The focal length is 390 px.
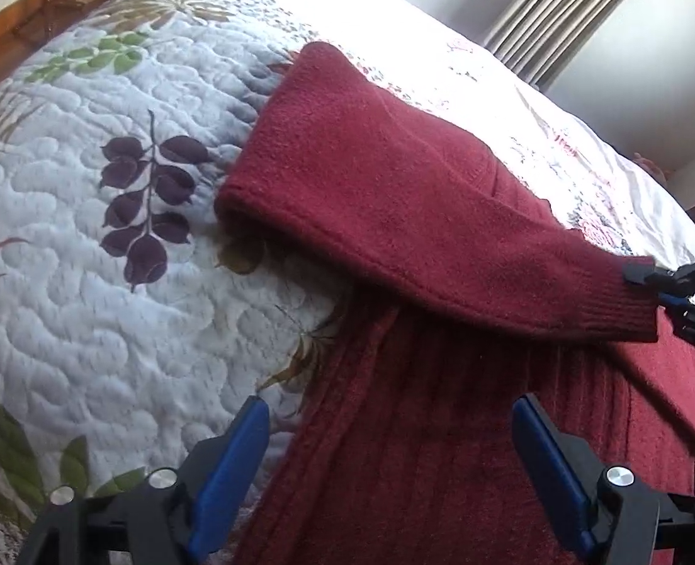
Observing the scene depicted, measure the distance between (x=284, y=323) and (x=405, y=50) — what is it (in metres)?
0.909

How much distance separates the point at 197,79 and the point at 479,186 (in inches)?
9.21

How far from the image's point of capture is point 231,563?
0.142 meters

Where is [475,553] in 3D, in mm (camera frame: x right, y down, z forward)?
(66, 148, 165)

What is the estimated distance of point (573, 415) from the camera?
213 millimetres

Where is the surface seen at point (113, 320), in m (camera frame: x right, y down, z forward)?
(-0.111, 0.017, 0.159)

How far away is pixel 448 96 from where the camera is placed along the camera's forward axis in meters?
0.798

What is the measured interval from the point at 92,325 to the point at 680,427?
465mm

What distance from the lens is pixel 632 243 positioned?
31.28 inches

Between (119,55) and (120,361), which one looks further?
(119,55)

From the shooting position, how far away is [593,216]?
0.781 meters

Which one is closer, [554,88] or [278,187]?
[278,187]

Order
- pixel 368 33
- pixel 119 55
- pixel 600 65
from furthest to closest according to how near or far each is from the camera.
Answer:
pixel 600 65, pixel 368 33, pixel 119 55

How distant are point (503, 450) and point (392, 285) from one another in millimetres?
117

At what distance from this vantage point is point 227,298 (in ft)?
0.624

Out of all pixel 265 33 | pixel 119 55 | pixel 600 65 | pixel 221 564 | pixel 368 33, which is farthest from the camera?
pixel 600 65

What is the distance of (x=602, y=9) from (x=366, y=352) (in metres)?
1.800

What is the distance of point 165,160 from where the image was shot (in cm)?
19.1

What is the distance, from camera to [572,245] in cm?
24.4

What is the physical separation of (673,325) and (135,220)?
14.71 inches

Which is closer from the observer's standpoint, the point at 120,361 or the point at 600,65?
the point at 120,361

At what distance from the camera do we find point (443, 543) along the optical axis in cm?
16.6

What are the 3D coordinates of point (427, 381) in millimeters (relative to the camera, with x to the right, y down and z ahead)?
(44, 55, 209)
